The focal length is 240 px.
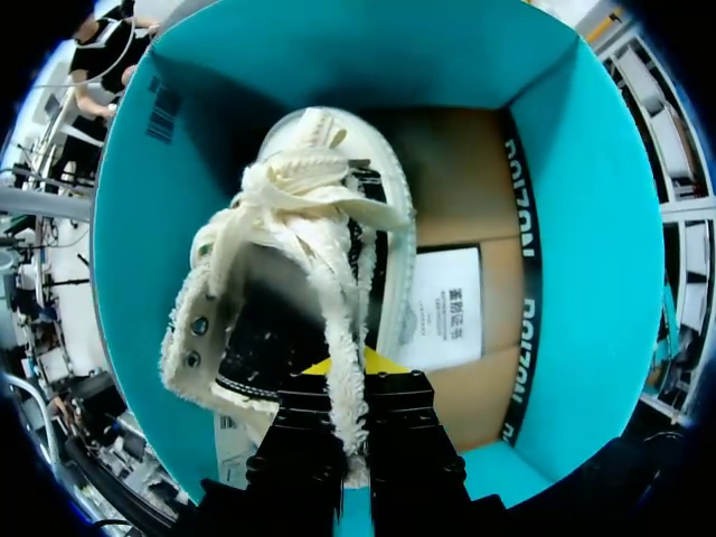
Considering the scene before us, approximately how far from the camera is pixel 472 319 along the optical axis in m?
0.196

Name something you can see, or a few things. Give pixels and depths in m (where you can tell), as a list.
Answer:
- shoebox (559, 224): 0.137 m
- shoe (324, 256)

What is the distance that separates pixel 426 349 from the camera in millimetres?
198

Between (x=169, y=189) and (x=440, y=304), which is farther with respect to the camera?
(x=440, y=304)

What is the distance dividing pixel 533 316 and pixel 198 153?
30.6 cm

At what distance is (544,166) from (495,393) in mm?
227

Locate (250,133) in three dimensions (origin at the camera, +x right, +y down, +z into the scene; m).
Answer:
(-0.106, -0.129, 0.190)

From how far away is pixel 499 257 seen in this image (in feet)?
0.631

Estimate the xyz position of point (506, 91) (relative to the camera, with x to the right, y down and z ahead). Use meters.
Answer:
(0.136, -0.160, 0.141)

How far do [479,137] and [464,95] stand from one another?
0.045 metres

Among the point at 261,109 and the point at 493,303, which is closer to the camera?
the point at 261,109

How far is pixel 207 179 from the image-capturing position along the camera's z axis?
0.450 ft

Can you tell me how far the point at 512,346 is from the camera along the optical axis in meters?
0.194

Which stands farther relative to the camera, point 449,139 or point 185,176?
point 449,139

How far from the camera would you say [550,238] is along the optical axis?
0.488ft

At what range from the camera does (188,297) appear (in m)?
0.077

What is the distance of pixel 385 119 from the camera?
0.191m

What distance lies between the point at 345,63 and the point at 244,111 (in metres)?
0.095
